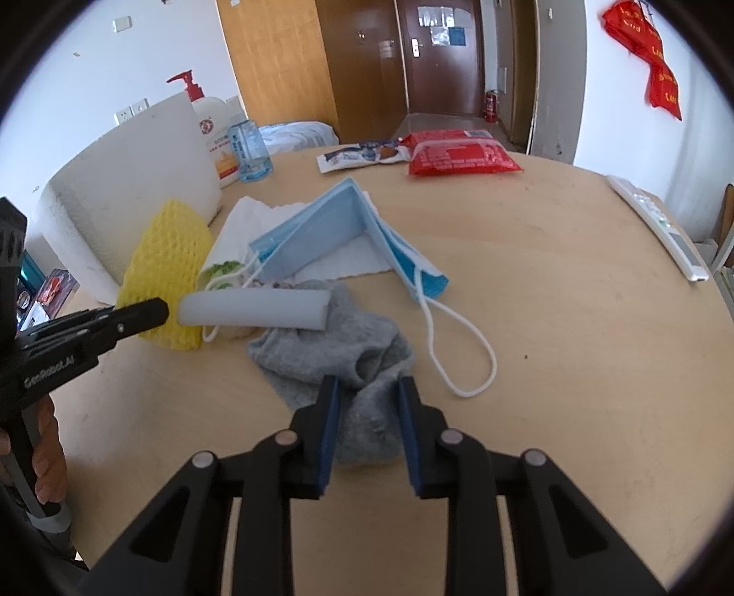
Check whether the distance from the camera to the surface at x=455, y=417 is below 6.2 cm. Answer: No
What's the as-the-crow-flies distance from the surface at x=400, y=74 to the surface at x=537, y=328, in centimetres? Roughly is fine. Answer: 368
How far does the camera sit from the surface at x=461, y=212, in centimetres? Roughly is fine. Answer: 22
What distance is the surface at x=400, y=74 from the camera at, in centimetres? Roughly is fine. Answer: 244
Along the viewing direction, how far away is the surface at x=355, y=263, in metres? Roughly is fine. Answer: 0.19
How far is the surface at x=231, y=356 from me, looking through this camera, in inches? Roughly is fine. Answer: 6
